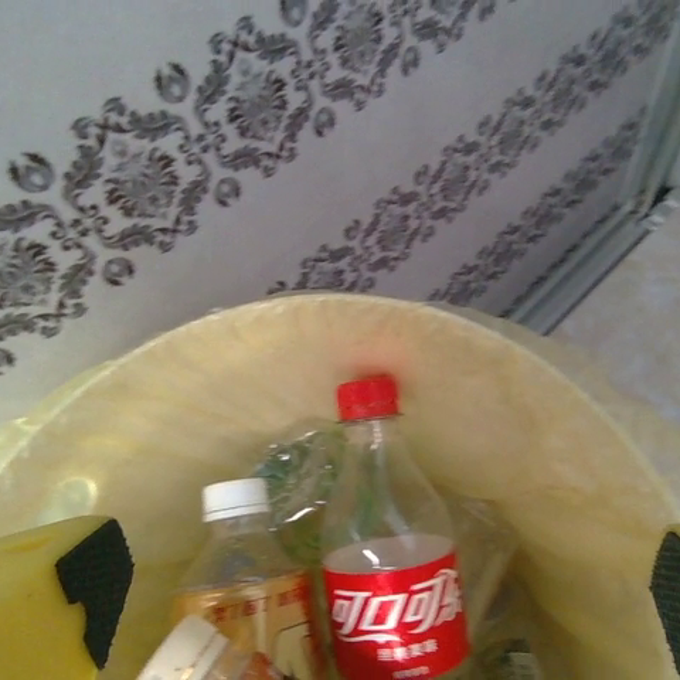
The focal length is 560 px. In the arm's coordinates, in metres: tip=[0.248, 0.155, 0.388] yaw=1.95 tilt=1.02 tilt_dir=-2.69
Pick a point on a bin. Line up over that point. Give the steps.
Bin: pixel (514, 424)
Going straight down, the gripper lands at: (429, 631)
Error right in the image ≈ 0.040 m
Error up in the image ≈ 0.076 m
Image right, in the arm's axes = (cos(yaw), sin(yaw)) = (cos(1.95), sin(1.95)) = (-0.370, 0.929)
Image up, in the arm's axes = (-sin(yaw), cos(yaw)) = (-0.929, -0.370)
Move = error right × image right + error up × image up = 0.040 × (-0.370, 0.929) + 0.076 × (-0.929, -0.370) = (-0.085, 0.009) m
Goal = tip + move = (0.248, 0.155) + (-0.085, 0.009) = (0.163, 0.164) m
Distance to move = √((-0.085)² + 0.009²) = 0.085 m
Lined up before moving (within 0.02 m)? 0.085 ≥ 0.02, so no
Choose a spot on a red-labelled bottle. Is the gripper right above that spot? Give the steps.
Red-labelled bottle: pixel (391, 580)
Going straight down, the gripper lands at: (429, 631)
Error right in the image ≈ -0.014 m
Error up in the image ≈ 0.019 m
Image right, in the arm's axes = (cos(yaw), sin(yaw)) = (cos(1.95), sin(1.95)) = (-0.370, 0.929)
Image up, in the arm's axes = (-sin(yaw), cos(yaw)) = (-0.929, -0.370)
Move = error right × image right + error up × image up = -0.014 × (-0.370, 0.929) + 0.019 × (-0.929, -0.370) = (-0.012, -0.020) m
Goal = tip + move = (0.248, 0.155) + (-0.012, -0.020) = (0.236, 0.135) m
Distance to move = √((-0.012)² + (-0.020)²) = 0.023 m
Lined up (within 0.02 m)? 0.023 ≥ 0.02, so no
